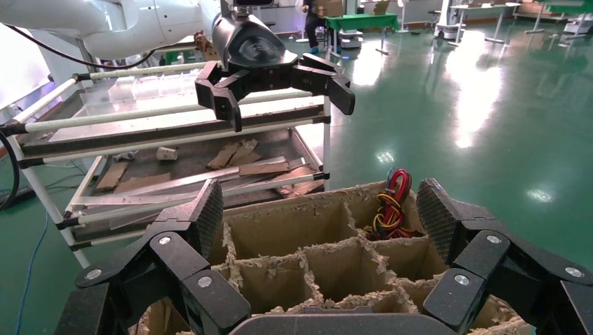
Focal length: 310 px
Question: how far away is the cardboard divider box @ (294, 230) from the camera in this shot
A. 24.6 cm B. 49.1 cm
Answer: B.

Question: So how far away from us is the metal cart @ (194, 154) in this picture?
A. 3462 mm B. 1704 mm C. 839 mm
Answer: B.

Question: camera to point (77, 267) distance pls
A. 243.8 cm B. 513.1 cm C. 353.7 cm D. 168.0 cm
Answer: D.

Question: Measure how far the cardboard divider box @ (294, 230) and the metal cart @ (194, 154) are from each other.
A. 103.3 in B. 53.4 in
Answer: B.

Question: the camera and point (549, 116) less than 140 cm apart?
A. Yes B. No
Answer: B.

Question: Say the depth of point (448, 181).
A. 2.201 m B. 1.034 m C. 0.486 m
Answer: A.

